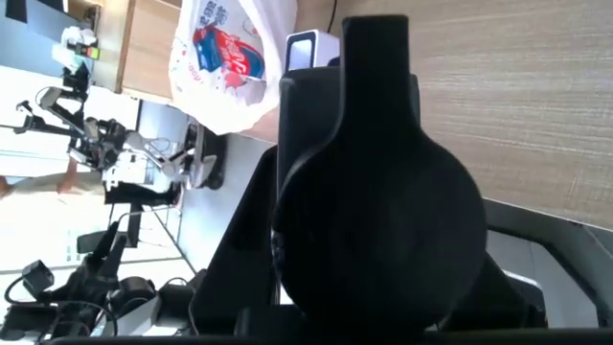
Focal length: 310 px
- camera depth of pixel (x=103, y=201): 2914 millimetres
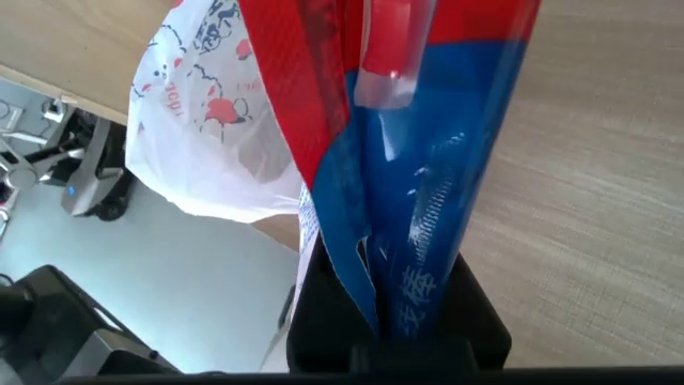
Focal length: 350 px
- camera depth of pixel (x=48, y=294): 498 millimetres
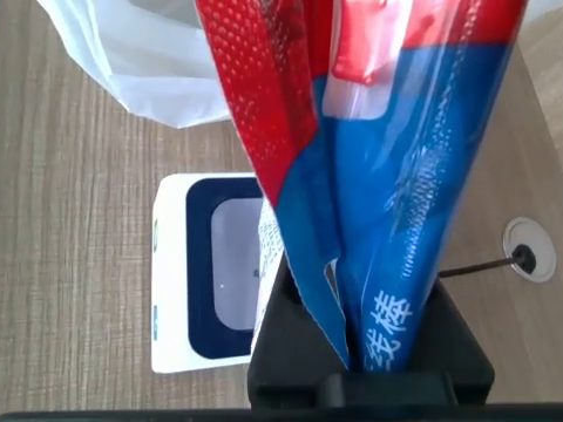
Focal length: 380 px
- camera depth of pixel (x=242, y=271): 180 millimetres
